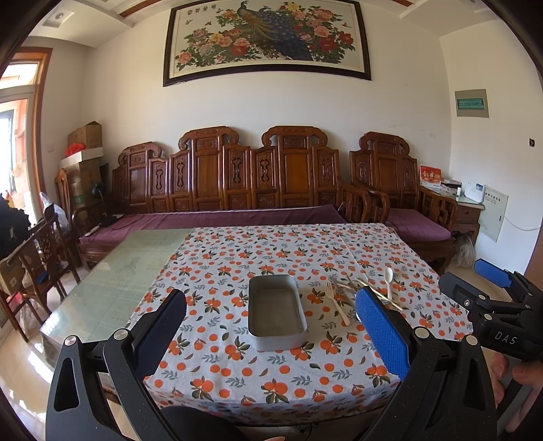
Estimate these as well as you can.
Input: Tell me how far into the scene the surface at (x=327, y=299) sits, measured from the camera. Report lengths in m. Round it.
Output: 0.5
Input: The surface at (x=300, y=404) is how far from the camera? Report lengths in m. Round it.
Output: 0.3
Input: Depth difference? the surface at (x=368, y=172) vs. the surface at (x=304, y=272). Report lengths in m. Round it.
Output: 0.9
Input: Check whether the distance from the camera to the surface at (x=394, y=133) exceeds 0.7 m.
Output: Yes.
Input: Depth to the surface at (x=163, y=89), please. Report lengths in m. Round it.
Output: 1.4
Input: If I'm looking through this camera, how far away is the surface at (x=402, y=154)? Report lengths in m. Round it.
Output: 1.5
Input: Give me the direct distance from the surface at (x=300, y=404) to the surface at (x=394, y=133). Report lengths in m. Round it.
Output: 2.0
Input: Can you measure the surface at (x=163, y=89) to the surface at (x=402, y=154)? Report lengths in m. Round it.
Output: 2.2
